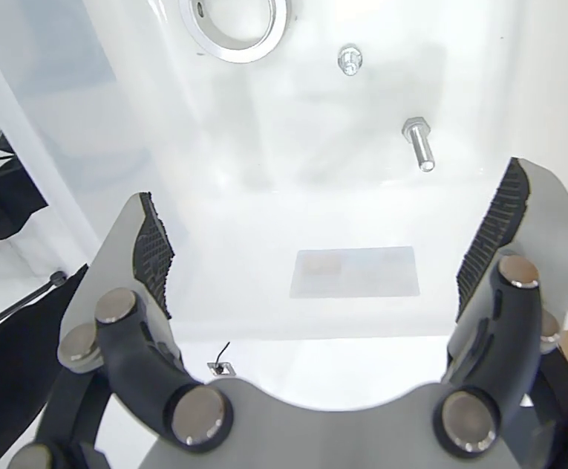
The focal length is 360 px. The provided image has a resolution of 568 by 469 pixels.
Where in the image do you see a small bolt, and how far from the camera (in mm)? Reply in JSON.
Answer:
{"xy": [349, 59], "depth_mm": 168}

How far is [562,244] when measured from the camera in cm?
7.9

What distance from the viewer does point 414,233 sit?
0.787 ft

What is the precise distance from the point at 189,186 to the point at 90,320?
0.522 ft

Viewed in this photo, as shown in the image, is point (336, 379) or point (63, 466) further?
point (336, 379)

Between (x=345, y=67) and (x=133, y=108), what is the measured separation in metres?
0.123

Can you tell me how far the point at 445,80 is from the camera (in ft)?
0.544

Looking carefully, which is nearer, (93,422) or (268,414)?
(268,414)

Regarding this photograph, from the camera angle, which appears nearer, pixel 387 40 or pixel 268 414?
pixel 268 414

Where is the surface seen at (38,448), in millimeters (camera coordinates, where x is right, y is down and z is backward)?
(-45, 39, -75)

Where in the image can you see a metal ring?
[234,13]

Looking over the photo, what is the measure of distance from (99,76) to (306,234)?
154mm

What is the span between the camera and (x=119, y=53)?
188mm

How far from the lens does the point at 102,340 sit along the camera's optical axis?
0.084 m

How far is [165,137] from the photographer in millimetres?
219

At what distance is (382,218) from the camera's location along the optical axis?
9.26 inches

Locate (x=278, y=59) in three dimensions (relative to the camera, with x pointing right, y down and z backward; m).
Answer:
(-0.006, -0.089, -0.174)

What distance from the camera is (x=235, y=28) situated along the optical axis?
0.548ft

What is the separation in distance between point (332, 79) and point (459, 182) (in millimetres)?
102
